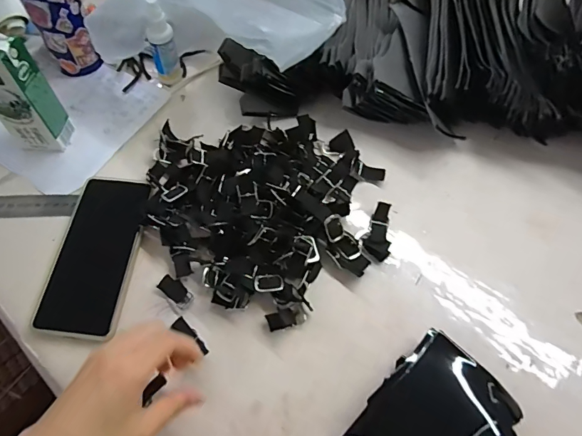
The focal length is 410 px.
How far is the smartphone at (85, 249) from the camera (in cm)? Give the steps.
Edges: (115, 179), (70, 337)
True span parallel to the image plane: about 16.4 cm
Span in pixels = sqrt((115 - 70)^2 + (337 - 179)^2) = 164 px
Depth = focal length * true span / span in pixels = 410 * 16.4 / 164 = 41.0 cm
